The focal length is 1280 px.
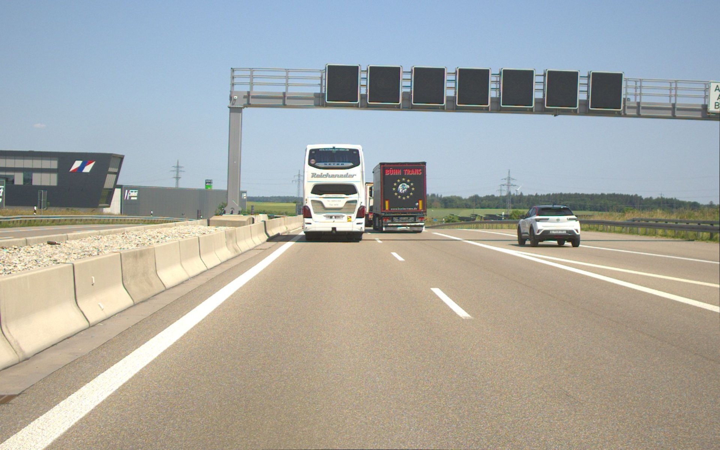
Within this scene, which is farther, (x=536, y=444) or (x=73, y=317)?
(x=73, y=317)

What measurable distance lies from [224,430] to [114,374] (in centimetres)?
297

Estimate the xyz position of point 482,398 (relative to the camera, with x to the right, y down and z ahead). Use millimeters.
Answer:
(980, 1382, 10050)

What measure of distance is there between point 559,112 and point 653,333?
39811 mm

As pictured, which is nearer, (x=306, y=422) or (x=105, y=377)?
(x=306, y=422)

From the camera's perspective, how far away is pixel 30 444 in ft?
26.1

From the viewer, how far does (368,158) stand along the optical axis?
5121 centimetres

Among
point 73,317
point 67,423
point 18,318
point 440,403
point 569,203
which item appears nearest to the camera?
point 67,423

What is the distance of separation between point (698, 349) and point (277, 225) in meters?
43.7

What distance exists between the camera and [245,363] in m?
12.1

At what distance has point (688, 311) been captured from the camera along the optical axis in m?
18.3

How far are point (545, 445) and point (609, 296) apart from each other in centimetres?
1322

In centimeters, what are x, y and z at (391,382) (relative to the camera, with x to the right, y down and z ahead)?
(29, 137, 1096)

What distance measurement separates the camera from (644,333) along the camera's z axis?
15.0 m

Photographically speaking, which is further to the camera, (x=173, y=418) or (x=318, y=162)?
(x=318, y=162)

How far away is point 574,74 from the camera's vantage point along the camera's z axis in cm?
5390

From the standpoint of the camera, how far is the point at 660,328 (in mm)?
15527

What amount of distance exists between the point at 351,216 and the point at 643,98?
13.7 m

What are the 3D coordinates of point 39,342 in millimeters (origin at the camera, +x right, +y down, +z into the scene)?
(-3183, 1217, 12850)

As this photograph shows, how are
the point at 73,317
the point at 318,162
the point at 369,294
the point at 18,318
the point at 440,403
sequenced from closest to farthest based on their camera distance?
1. the point at 440,403
2. the point at 18,318
3. the point at 73,317
4. the point at 369,294
5. the point at 318,162

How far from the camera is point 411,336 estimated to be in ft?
48.0

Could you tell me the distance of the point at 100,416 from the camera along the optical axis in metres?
9.04

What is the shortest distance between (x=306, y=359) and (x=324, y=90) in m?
42.4
